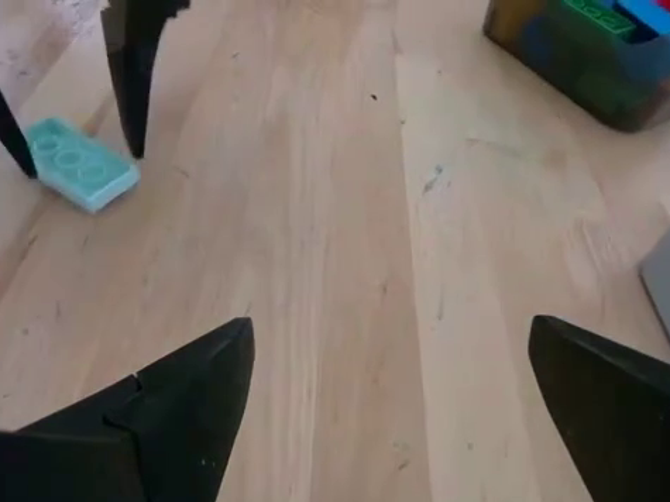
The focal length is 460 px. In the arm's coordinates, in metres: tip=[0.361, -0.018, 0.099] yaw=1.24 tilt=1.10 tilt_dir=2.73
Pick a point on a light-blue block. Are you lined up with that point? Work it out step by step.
Light-blue block: at (82, 169)
Spot straight below the gripper: (335, 463)
Error right in the picture ≈ -0.135 m
Error up in the picture ≈ 0.126 m
Picture right, in the arm's axes = (cos(yaw), sin(yaw)) = (cos(1.24), sin(1.24)) = (0.325, 0.946)
Picture up, in the arm's axes = (-sin(yaw), cos(yaw)) = (-0.946, 0.325)
Move = error right · picture right + error up · picture up = -0.135 · (0.325, 0.946) + 0.126 · (-0.946, 0.325) = (-0.163, -0.087) m
Goal = tip + move = (0.361, -0.018) + (-0.163, -0.087) = (0.198, -0.105) m
Length of the move = √((-0.163)² + (-0.087)²) = 0.185 m
Lined up (within 0.02 m)? 0.185 ≥ 0.02, so no
